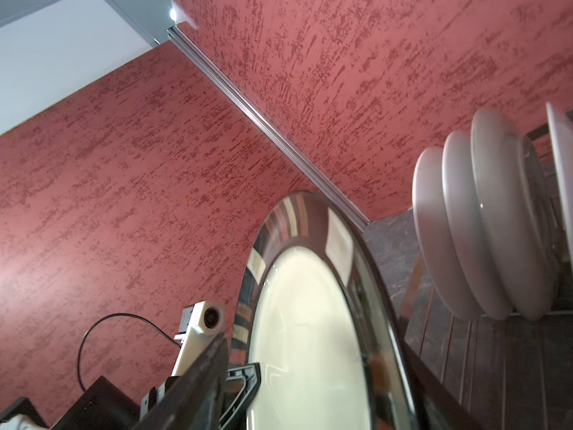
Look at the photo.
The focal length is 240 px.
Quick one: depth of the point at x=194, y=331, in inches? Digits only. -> 10.9
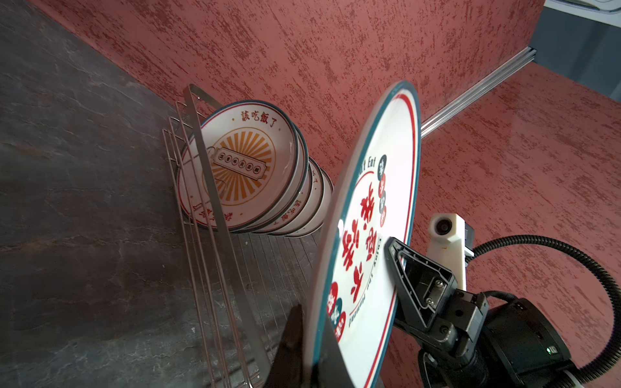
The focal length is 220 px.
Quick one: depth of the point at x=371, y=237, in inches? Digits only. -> 6.9
